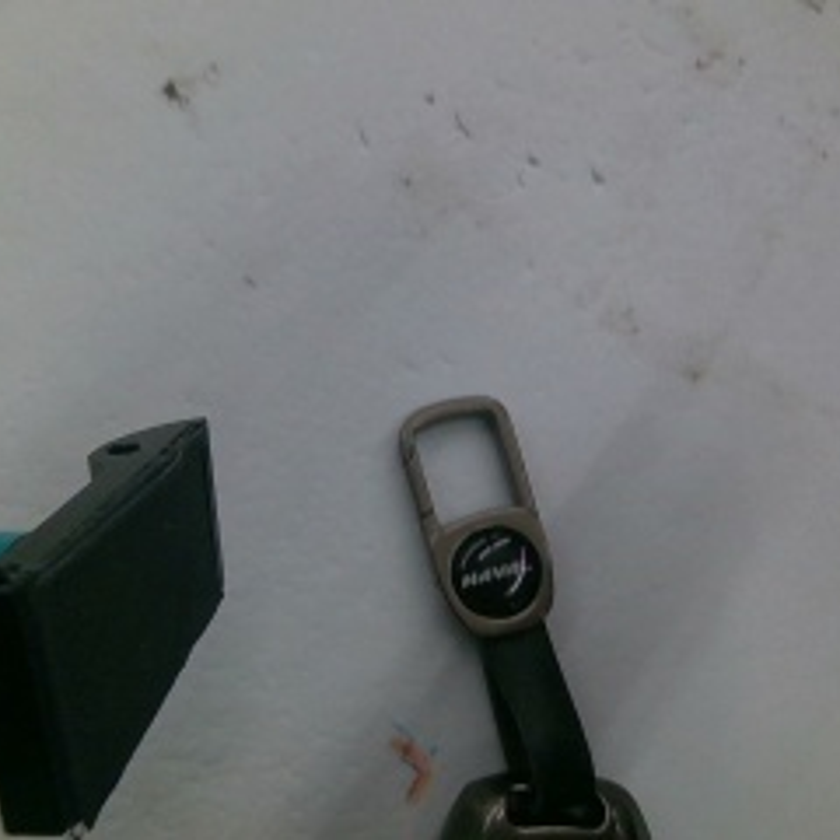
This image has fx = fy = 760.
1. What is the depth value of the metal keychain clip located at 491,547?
13.3 centimeters
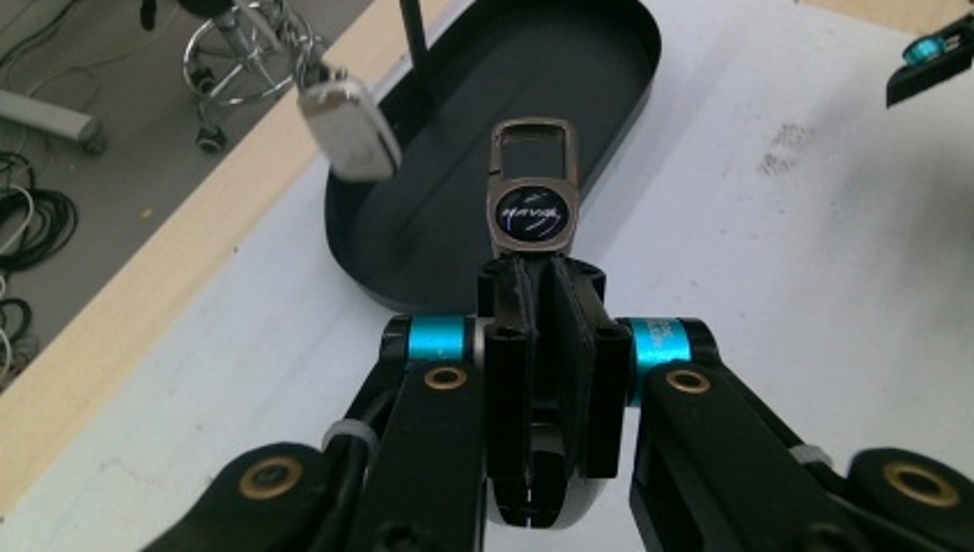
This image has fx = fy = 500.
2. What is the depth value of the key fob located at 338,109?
24.9 centimeters
